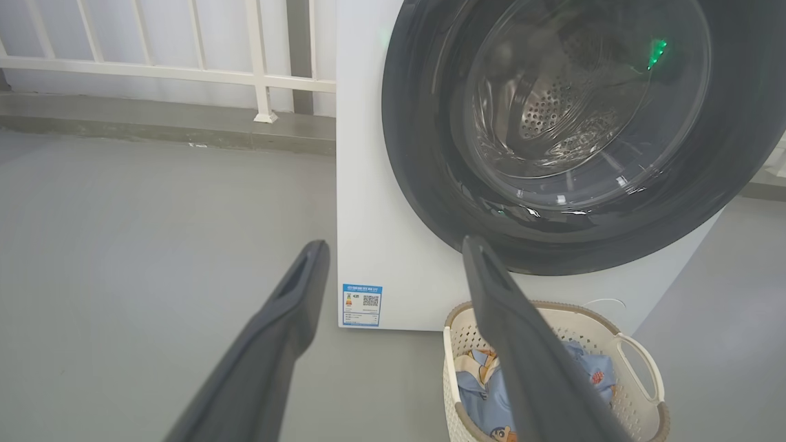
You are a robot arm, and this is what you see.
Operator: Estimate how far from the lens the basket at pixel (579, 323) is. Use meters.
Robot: ~0.54 meters
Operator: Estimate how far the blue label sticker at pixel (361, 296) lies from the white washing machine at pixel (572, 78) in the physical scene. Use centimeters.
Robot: ~44 centimeters
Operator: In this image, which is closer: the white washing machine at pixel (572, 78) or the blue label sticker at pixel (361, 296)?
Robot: The white washing machine
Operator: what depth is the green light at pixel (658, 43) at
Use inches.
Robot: ~15 inches
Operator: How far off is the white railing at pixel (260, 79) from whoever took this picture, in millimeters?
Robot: ~1099 millimeters
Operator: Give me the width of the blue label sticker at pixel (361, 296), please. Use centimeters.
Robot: ~6 centimeters
